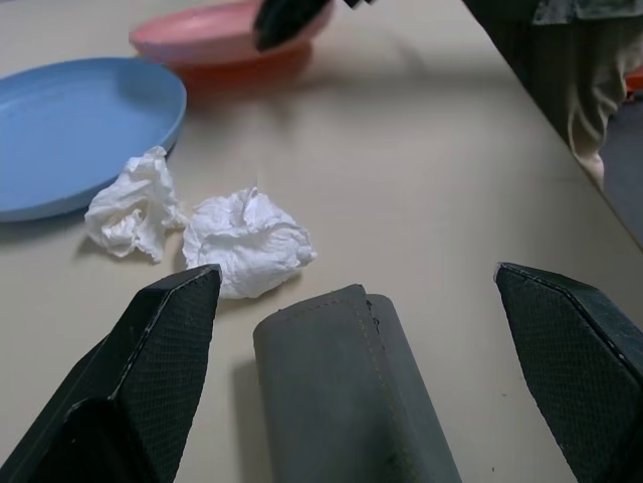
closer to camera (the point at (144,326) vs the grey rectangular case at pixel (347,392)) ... The point at (144,326)
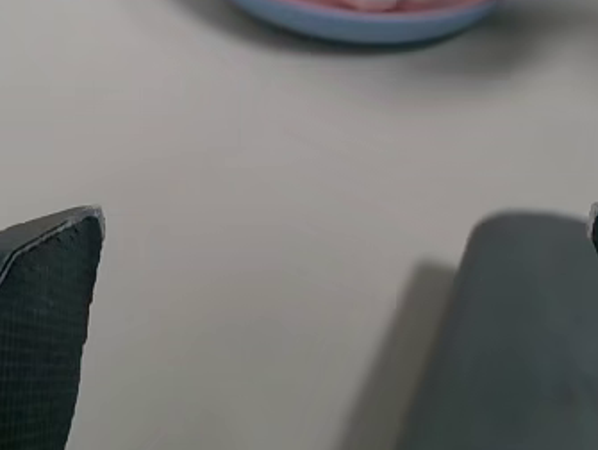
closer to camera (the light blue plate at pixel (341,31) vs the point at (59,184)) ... The point at (59,184)
